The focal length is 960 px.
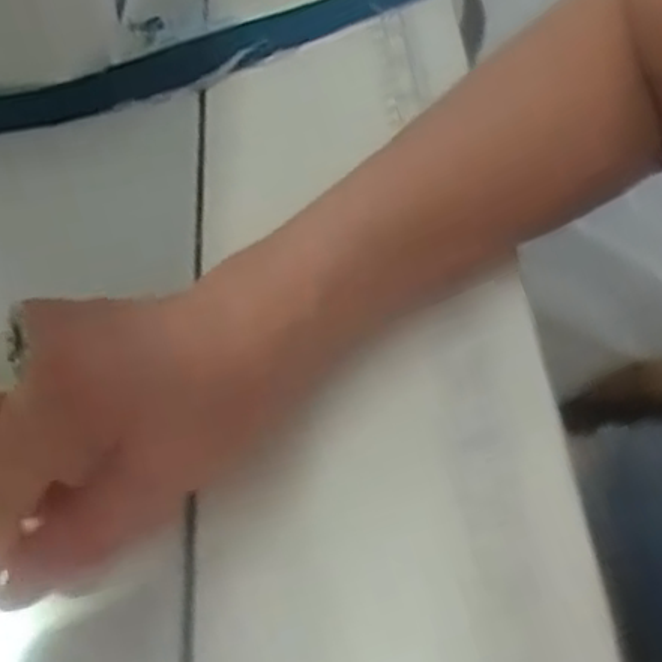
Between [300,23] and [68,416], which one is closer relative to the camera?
[68,416]

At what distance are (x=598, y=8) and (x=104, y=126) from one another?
21.9 centimetres

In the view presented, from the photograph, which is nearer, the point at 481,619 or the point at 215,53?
the point at 481,619

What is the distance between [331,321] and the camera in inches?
11.96

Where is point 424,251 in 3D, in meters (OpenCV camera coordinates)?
(0.031, -0.027, 0.321)

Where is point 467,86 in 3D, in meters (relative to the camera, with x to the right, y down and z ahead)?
(0.050, -0.090, 0.352)

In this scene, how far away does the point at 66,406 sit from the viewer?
250 mm

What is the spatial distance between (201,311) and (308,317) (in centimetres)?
3.4

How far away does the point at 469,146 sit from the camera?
0.317m

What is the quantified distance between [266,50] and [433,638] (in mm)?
284

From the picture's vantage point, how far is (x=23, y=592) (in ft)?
0.859

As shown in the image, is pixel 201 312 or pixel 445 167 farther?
pixel 445 167

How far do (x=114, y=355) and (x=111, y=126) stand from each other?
20.9cm

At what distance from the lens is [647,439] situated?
1.727 ft

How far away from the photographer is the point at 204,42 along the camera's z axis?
0.439 m

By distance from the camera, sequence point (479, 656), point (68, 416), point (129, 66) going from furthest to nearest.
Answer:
point (129, 66) > point (479, 656) > point (68, 416)

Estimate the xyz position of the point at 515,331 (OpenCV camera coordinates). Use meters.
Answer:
(0.064, 0.000, 0.336)

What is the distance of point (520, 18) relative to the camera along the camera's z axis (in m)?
0.667

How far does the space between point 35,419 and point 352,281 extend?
0.353ft

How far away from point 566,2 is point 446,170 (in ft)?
0.333

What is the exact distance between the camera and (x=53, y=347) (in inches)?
9.83

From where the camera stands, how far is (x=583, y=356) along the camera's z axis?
0.566m

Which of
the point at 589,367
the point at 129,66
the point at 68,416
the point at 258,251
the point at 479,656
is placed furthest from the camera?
the point at 589,367
